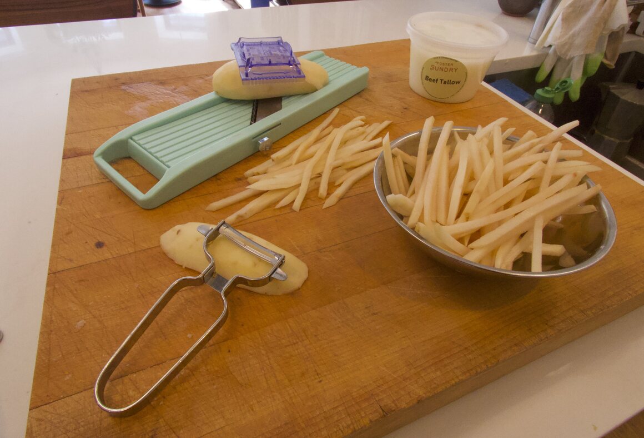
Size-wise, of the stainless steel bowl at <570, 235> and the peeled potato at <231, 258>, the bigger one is the stainless steel bowl.
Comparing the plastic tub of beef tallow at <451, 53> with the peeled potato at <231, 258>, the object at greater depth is the plastic tub of beef tallow.
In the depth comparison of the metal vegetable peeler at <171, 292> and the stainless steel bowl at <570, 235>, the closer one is the metal vegetable peeler.
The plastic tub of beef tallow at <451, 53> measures 4.6 inches across.
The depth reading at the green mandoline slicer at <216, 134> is 19.3 inches.
